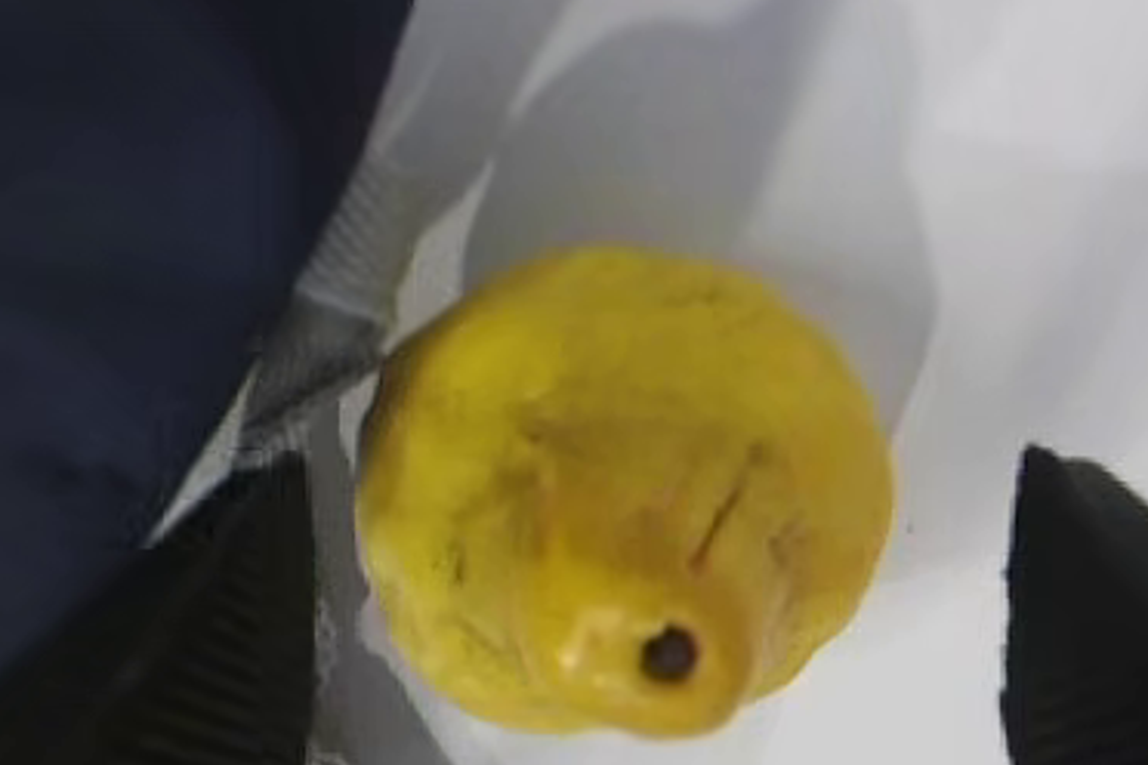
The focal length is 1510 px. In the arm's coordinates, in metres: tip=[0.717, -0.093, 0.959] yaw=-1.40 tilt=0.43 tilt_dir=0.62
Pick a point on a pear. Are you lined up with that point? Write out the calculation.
Pear: pixel (621, 485)
Where the gripper would land: (773, 392)
Gap right in the image ≈ -0.017 m
Gap up in the image ≈ -0.008 m
Image right, in the arm's axes = (cos(yaw), sin(yaw)) = (cos(-1.40), sin(-1.40)) = (0.170, -0.985)
Image up, in the arm's axes = (-sin(yaw), cos(yaw)) = (0.985, 0.170)
Move = gap right × image right + gap up × image up = -0.017 × (0.170, -0.985) + (-0.008) × (0.985, 0.170) = (-0.011, 0.015) m
New position = tip + move = (0.717, -0.093) + (-0.011, 0.015) = (0.706, -0.078) m
Distance to move = √((-0.011)² + 0.015²) = 0.019 m
Lined up (within 0.02 m)? 0.019 < 0.02, so yes
